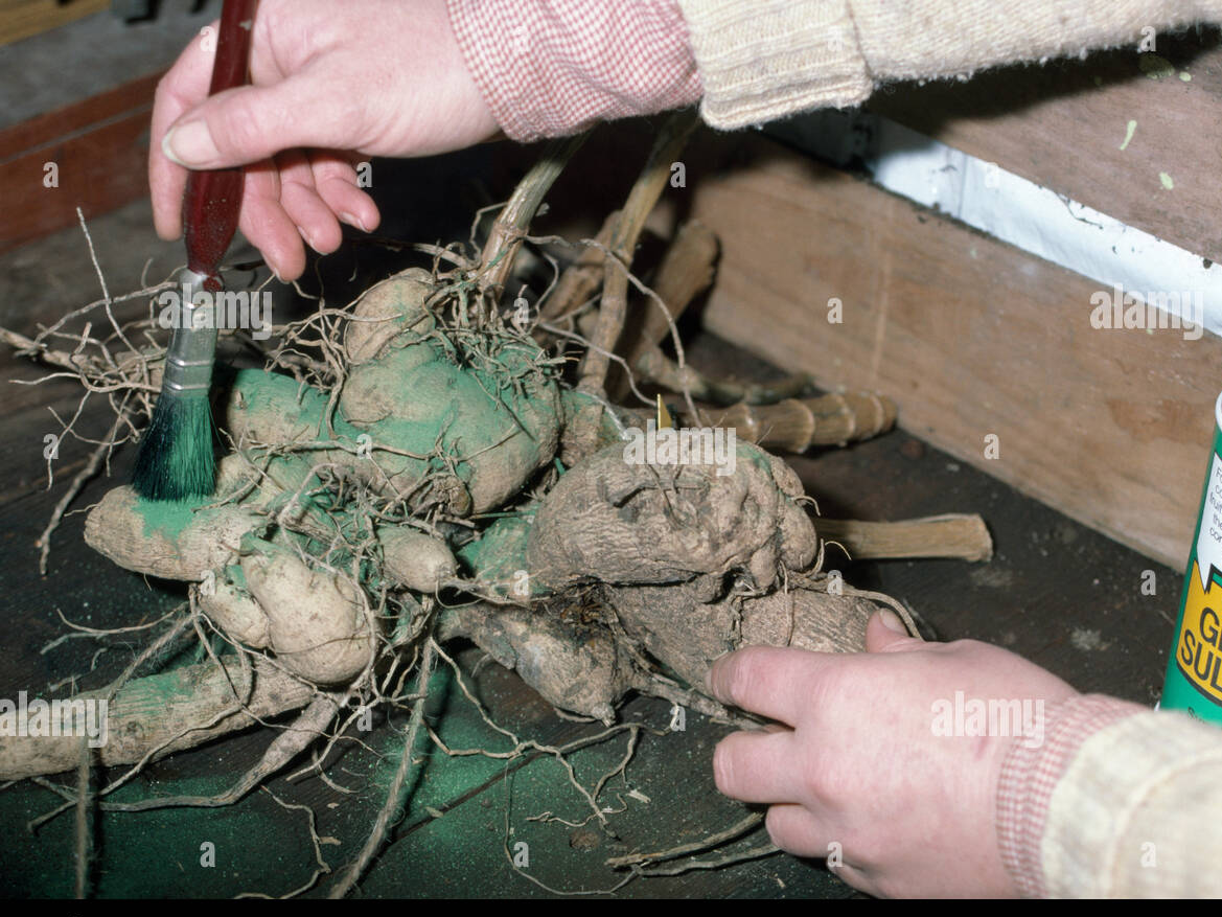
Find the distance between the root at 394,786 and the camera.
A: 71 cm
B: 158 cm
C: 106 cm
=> A
